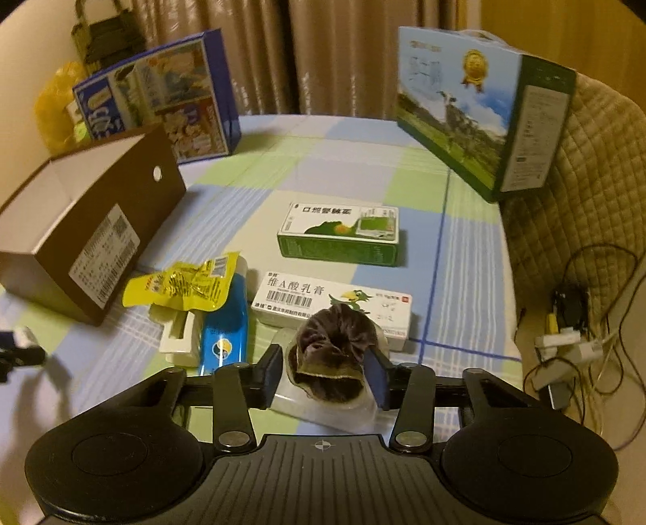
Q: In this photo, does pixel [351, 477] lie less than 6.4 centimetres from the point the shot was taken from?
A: Yes.
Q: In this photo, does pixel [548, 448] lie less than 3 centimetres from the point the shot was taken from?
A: No.
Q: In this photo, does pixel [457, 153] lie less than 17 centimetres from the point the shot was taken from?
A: No.
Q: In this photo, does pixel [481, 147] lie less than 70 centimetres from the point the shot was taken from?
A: Yes.
